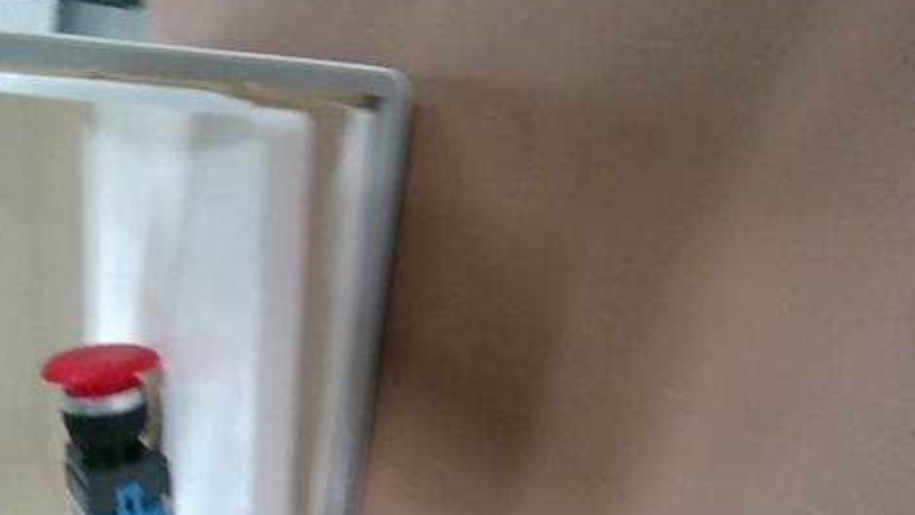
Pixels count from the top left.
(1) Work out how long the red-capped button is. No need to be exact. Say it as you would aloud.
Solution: four centimetres
